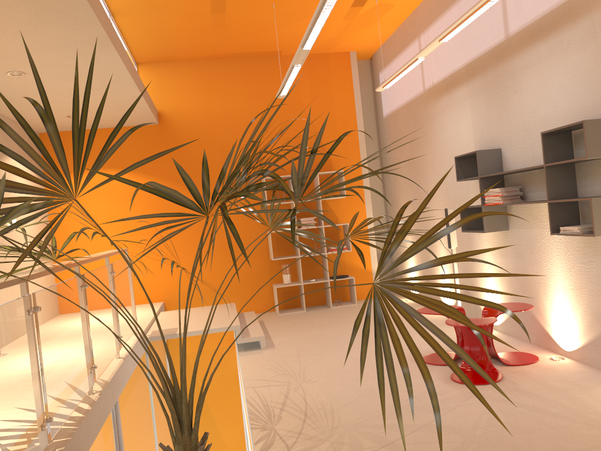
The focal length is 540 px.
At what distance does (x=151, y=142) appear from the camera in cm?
788

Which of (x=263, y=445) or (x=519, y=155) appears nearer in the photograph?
(x=263, y=445)

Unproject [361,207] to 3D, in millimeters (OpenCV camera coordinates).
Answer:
(948, -274, 8364)

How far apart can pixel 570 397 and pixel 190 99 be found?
631 cm

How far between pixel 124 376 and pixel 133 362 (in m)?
0.48

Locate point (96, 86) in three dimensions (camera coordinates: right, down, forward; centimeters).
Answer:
(-211, -144, 557)

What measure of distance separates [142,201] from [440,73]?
4478mm

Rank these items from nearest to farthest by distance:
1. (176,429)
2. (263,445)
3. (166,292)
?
(176,429), (263,445), (166,292)

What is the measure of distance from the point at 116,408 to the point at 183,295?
153 inches

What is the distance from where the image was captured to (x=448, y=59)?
602cm

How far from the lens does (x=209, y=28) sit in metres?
6.73

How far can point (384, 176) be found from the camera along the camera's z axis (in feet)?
28.6

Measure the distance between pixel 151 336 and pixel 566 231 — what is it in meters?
4.07

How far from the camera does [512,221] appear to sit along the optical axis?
5.08m

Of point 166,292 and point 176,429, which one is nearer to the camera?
point 176,429

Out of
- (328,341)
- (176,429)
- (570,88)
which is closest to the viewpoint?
(176,429)

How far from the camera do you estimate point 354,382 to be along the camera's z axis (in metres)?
4.42

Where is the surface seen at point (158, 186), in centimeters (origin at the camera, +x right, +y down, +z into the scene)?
(-44, -12, 169)

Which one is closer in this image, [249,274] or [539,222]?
[539,222]

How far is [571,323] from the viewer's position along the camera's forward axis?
4.37m

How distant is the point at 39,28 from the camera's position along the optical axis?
12.8 feet

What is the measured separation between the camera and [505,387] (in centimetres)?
393

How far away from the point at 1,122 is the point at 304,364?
12.5ft
